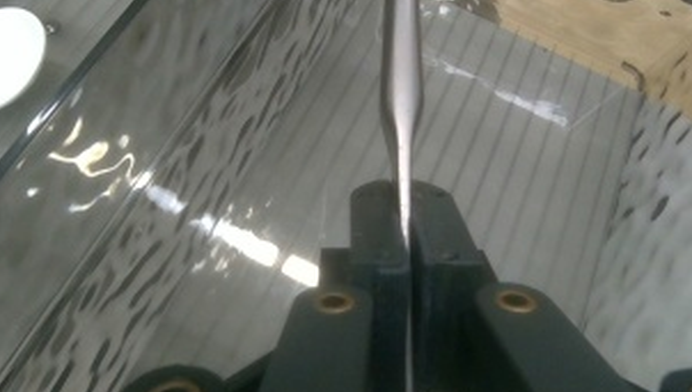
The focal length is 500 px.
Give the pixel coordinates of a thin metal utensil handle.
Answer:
[399,83]

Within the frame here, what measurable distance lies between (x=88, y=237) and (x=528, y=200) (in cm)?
17.4

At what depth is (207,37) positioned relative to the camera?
7.27 inches

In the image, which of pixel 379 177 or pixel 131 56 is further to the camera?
pixel 379 177

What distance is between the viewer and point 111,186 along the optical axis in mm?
169

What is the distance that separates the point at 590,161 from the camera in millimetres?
226

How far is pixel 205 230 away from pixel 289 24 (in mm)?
78

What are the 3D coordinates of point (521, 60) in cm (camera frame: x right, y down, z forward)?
(8.5, -6.6, 24.0)

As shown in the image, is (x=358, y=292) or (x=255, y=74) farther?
(x=255, y=74)

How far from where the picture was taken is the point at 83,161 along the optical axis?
0.147m

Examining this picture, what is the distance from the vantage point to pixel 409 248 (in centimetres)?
8.5

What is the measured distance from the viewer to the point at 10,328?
151 mm

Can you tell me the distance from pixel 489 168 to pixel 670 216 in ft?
0.232

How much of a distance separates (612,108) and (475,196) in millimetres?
88

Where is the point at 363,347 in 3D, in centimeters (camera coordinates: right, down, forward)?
(0.2, 1.9, 6.3)

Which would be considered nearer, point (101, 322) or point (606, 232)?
point (101, 322)

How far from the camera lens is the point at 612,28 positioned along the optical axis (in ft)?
0.761

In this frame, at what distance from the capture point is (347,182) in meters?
0.207
